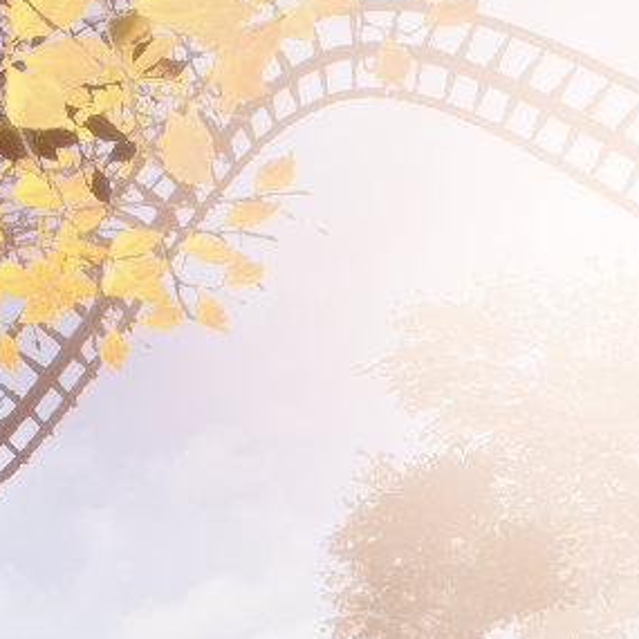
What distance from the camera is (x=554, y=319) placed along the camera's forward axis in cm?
3963

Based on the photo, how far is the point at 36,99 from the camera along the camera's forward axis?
12.5ft

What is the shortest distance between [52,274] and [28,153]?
4.03ft

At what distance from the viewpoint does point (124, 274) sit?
5.84 metres

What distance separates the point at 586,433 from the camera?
35.0 m

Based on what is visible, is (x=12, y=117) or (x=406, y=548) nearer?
(x=12, y=117)

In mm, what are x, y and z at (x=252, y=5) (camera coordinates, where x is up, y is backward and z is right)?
(1543, -4077, -393)

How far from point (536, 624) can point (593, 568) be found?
28.4m

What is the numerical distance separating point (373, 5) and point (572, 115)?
21.1ft

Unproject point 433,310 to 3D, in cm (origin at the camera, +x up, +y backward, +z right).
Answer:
(2, -4770, 674)

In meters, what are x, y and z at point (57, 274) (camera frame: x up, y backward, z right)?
(0.29, -4.87, -1.82)

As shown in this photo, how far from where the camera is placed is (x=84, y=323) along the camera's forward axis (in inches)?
644

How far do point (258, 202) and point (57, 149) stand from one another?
7.29ft

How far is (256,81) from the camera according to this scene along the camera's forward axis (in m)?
3.94

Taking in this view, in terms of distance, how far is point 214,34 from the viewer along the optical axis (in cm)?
545

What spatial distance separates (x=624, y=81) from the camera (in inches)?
767

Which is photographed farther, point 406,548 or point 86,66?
point 406,548

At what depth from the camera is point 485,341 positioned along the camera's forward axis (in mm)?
39191

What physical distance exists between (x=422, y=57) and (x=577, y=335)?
2373 cm

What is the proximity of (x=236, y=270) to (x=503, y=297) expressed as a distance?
35998mm
